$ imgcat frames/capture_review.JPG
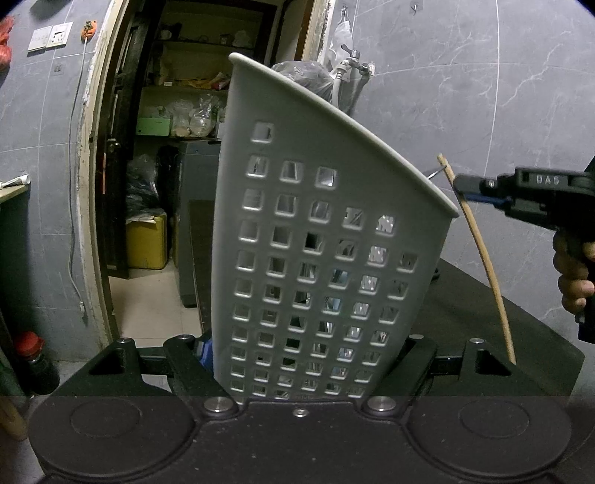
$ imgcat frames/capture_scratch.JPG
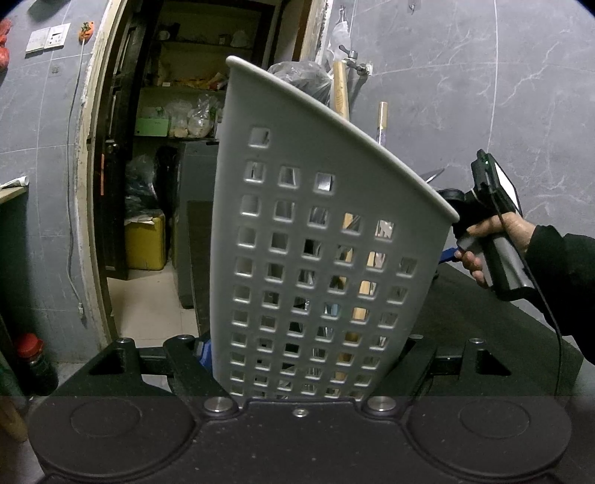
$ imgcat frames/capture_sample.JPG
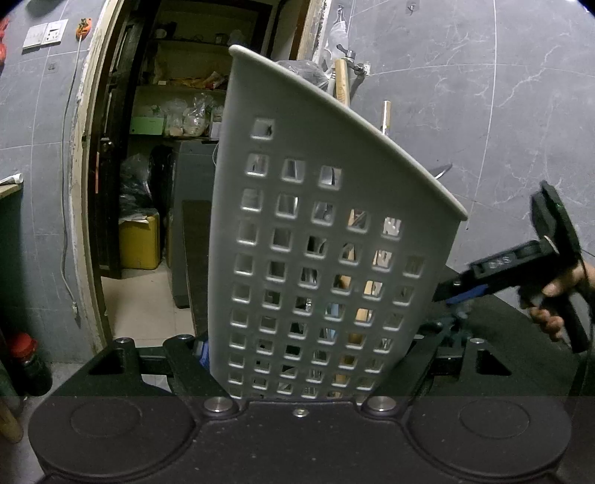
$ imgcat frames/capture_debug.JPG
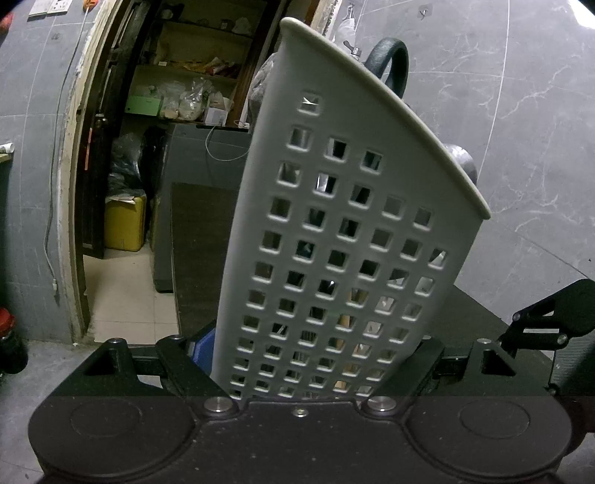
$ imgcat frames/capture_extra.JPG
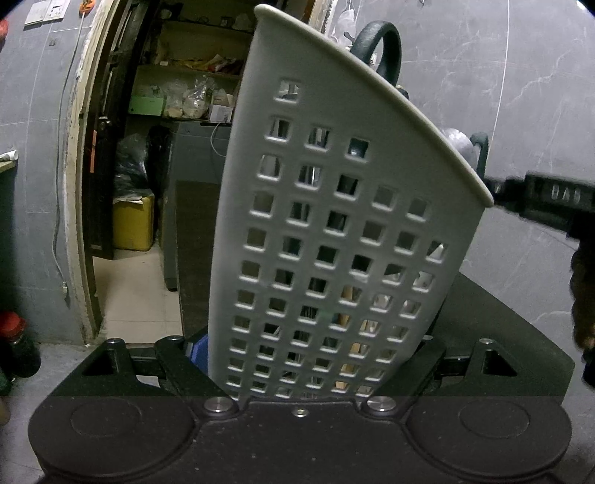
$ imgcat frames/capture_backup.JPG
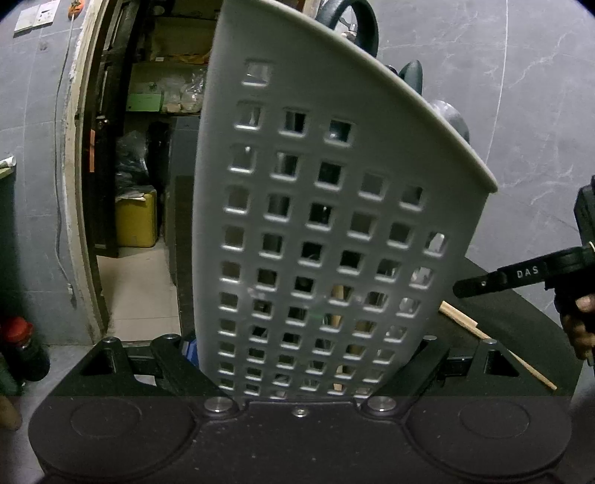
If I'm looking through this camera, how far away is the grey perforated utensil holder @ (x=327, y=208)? It's about 69 millimeters away.
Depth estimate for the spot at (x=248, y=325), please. Depth: 82 millimeters.
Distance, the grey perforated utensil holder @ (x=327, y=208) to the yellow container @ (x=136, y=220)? It's about 1784 millimeters.
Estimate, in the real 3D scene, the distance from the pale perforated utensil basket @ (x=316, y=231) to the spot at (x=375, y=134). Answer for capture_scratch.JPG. I'd say 773 millimeters.
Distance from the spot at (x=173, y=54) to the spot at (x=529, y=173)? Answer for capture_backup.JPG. Looks like 2166 millimeters.
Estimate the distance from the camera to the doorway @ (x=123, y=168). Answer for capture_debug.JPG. 1422 millimeters from the camera.
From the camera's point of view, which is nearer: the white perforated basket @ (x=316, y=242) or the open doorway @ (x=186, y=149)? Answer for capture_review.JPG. The white perforated basket is closer.
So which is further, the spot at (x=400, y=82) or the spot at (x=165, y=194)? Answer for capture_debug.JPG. The spot at (x=165, y=194), by depth.
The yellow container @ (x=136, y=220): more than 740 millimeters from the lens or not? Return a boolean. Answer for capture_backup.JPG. True
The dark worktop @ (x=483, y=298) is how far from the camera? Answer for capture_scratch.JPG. Looks like 385 millimeters.
